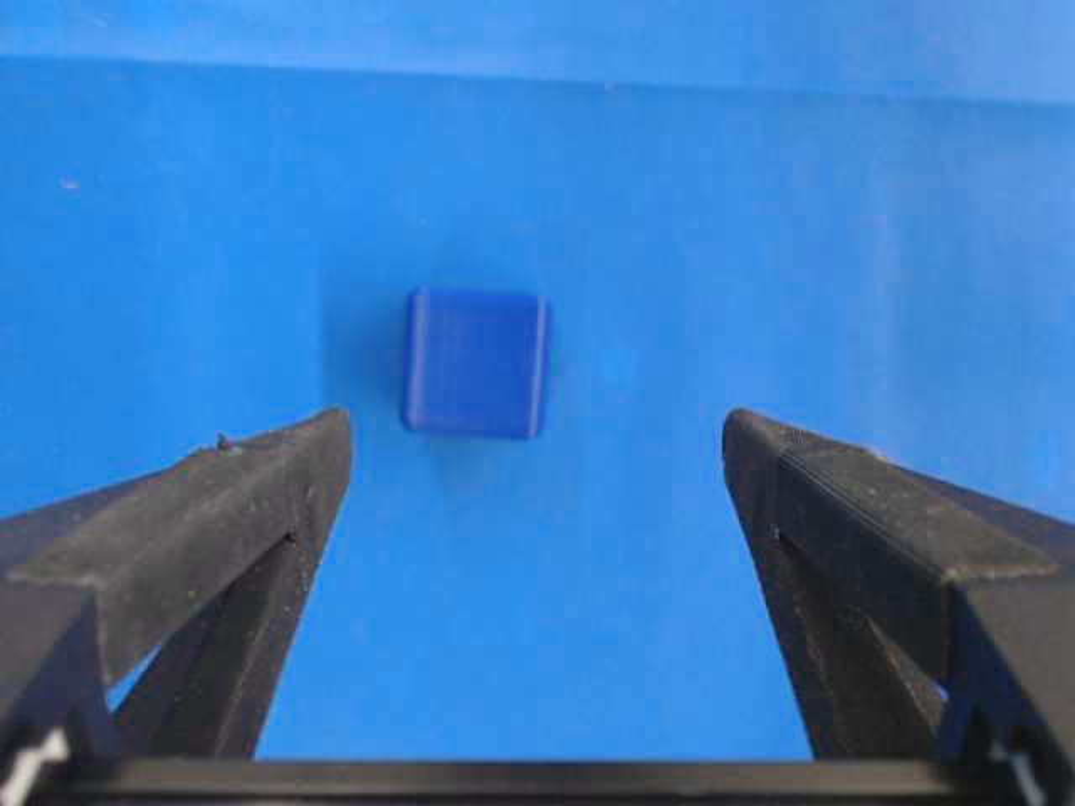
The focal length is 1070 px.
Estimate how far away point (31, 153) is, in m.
0.333
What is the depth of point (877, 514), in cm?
11.0
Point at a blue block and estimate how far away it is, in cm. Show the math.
Pixel: (474, 361)
Opposite edges: (471, 435), (477, 291)
Apparent span = sqrt((477 - 471)^2 + (435 - 291)^2) = 144 px
Real span: about 4.1 cm
Depth = focal length * real span / apparent span = 1070 * 4.1 / 144 = 30.5 cm
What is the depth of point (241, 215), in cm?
33.7
